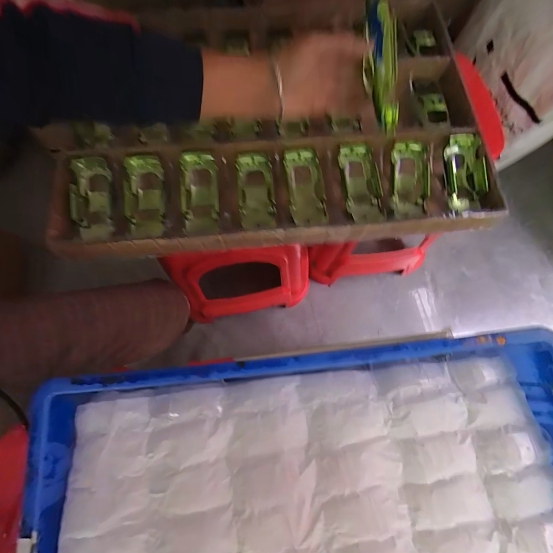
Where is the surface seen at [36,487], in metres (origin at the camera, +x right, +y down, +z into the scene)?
(-0.222, 0.195, 0.276)

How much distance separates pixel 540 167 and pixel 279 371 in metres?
1.259

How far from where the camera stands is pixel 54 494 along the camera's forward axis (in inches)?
11.35

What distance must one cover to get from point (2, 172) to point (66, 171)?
0.946 meters

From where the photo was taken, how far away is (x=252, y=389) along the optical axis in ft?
1.100

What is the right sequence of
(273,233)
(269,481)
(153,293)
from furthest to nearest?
(153,293)
(273,233)
(269,481)

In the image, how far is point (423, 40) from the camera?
1.765 feet

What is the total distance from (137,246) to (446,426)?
0.439 m

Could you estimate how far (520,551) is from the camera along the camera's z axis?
0.288m

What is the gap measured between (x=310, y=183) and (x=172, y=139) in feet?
0.806

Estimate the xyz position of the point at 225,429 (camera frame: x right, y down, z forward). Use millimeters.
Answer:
(-54, 162, 316)

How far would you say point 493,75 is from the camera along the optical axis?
2.186ft

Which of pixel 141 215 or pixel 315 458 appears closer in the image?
pixel 315 458

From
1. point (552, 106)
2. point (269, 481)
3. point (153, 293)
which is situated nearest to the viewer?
point (269, 481)

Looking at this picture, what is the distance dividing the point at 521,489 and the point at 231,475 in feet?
0.981

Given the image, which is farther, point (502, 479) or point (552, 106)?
point (552, 106)

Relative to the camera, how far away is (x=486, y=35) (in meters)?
0.659

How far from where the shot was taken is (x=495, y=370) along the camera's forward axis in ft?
1.132

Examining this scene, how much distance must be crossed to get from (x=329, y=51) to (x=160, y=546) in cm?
50.9

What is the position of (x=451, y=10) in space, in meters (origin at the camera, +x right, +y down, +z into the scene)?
(0.439, -0.667, 0.750)

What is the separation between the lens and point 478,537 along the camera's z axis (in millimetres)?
293

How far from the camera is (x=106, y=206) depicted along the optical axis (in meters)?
0.467

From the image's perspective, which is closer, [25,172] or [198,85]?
[198,85]
